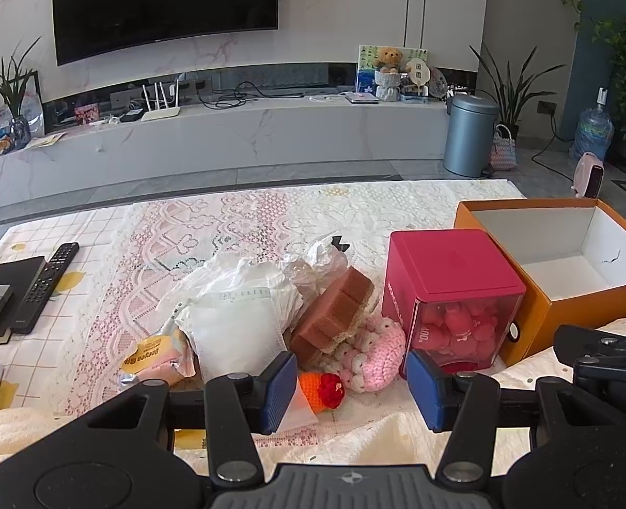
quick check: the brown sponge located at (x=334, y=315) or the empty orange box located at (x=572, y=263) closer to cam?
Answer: the brown sponge
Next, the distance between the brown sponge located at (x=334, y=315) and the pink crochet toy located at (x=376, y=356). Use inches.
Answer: around 2.7 inches
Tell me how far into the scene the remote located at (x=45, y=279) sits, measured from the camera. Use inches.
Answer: around 21.2 inches
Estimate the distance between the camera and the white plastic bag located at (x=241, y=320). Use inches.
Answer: around 14.5 inches
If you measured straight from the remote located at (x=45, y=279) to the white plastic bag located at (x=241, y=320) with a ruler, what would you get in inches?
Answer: around 16.7 inches
